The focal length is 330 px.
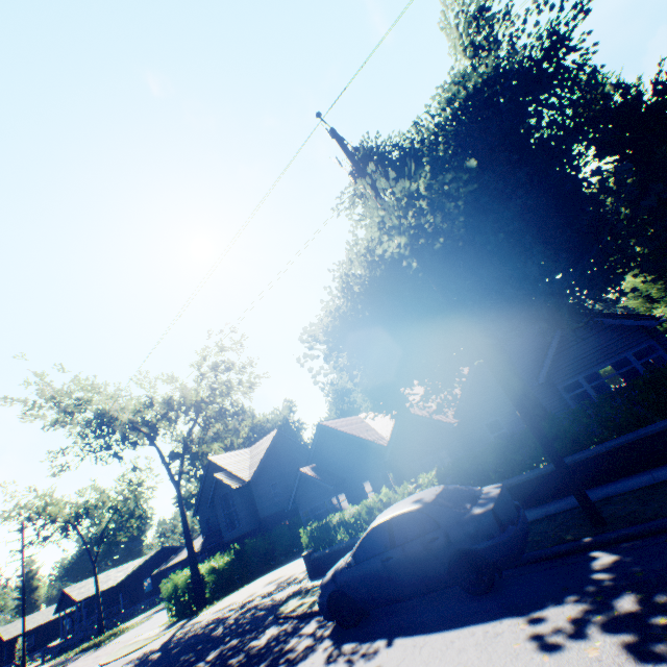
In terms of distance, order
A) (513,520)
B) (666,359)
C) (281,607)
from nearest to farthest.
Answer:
(513,520) < (281,607) < (666,359)

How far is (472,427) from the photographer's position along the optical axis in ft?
64.1

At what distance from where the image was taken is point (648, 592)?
12.7 ft

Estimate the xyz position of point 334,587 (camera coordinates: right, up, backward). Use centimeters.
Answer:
(1, -547, -718)

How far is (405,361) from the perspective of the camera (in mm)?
11180

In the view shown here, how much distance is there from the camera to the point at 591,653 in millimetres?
3379

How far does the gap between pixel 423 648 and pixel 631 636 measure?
2761mm

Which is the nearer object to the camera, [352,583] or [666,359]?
[352,583]

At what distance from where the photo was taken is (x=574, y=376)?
1580 cm

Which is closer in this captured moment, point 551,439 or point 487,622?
point 487,622

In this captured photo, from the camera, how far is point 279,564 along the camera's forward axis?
24.1 meters

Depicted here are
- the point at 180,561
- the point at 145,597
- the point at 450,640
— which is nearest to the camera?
the point at 450,640

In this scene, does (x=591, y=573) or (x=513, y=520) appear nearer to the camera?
(x=591, y=573)

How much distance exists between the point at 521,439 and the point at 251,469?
93.9 feet

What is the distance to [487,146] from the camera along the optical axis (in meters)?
7.91

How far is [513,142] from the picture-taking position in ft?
26.7

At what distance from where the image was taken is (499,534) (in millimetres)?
5695

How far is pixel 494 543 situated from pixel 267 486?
30502 millimetres

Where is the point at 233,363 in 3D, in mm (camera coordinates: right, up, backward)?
(-8193, -2445, -27453)

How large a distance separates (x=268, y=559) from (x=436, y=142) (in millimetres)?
28913

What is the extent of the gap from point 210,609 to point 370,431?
1418cm

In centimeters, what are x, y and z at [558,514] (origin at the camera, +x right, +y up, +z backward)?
(497, -400, -738)

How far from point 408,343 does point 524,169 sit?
210 inches
